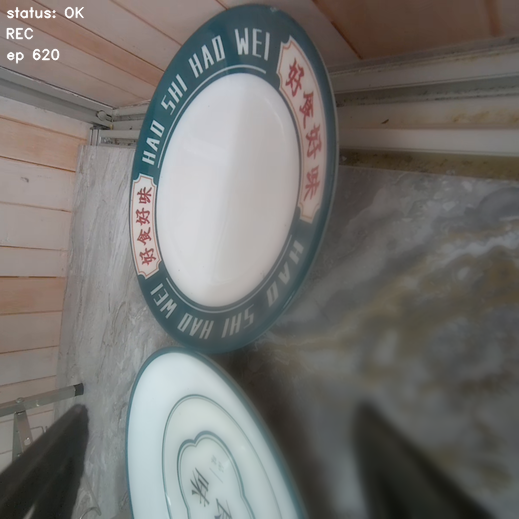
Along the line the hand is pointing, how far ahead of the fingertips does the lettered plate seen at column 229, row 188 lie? 12.8 centimetres
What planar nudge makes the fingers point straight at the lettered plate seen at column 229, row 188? 0.9 centimetres right, 3.7 centimetres up
